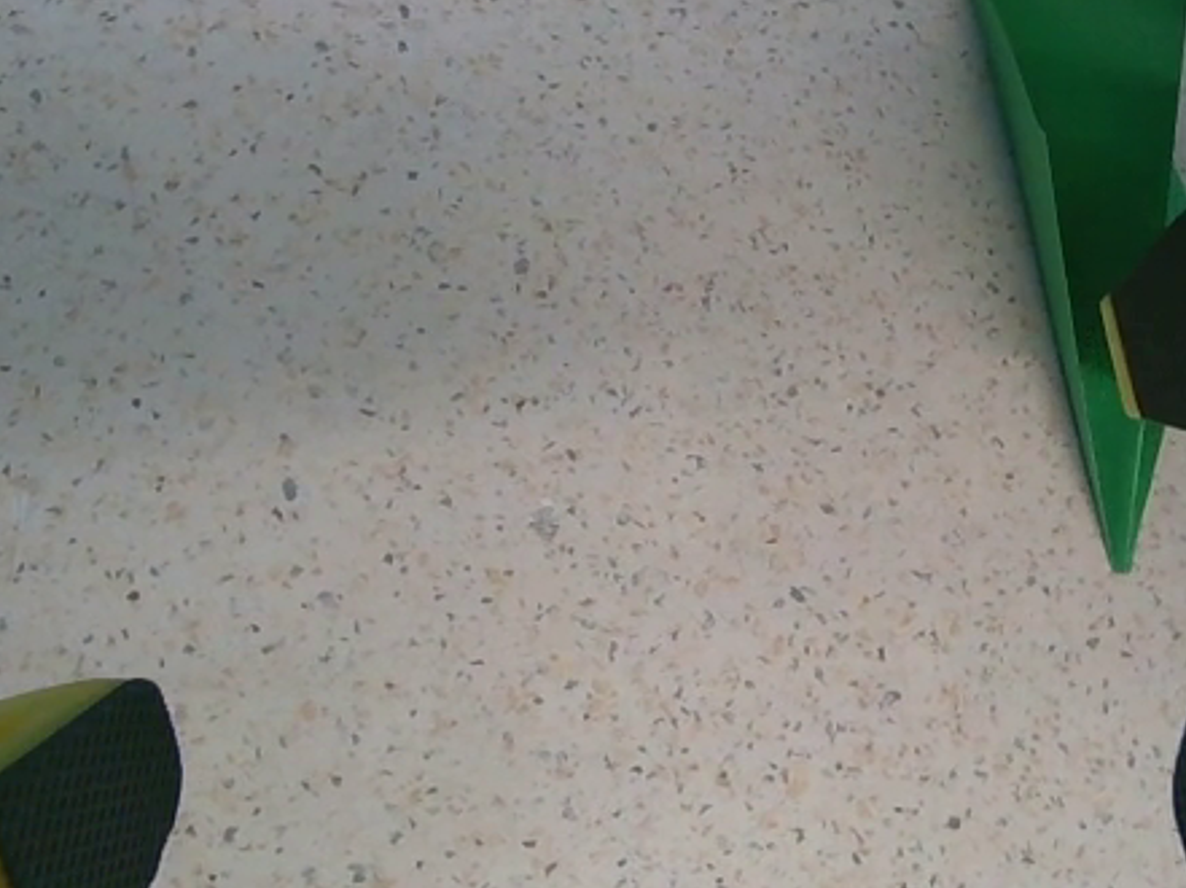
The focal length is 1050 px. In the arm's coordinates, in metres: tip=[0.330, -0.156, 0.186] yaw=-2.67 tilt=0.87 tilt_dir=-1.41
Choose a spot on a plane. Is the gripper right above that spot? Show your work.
Plane: at (1103, 168)
Going straight down, the gripper lands at: (429, 729)
Offset right in the image ≈ 0.206 m
Offset up in the image ≈ 0.179 m
Image right, in the arm's axes = (cos(yaw), sin(yaw)) = (cos(-2.67), sin(-2.67)) = (-0.891, -0.454)
Image up, in the arm's axes = (-sin(yaw), cos(yaw)) = (0.454, -0.891)
Move = offset right * image right + offset up * image up = 0.206 * (-0.891, -0.454) + 0.179 * (0.454, -0.891) = (-0.102, -0.253) m
Goal = tip + move = (0.330, -0.156) + (-0.102, -0.253) = (0.228, -0.409) m
Distance to move = sqrt((-0.102)^2 + (-0.253)^2) = 0.273 m
Lined up (within 0.02 m)? 0.273 >= 0.02, so no
